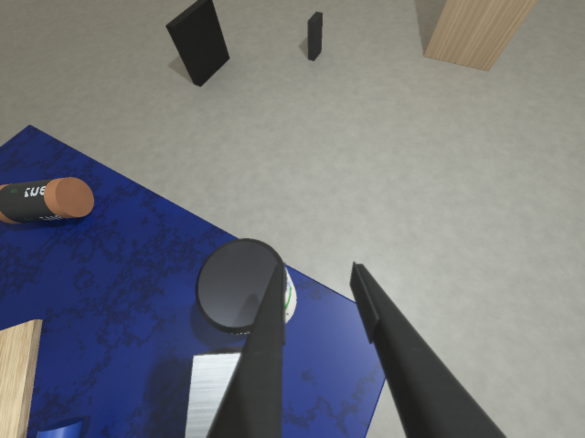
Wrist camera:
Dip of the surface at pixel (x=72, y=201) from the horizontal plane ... 90°
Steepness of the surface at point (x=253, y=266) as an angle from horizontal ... 0°
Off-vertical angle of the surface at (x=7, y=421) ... 90°
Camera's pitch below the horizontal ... 65°
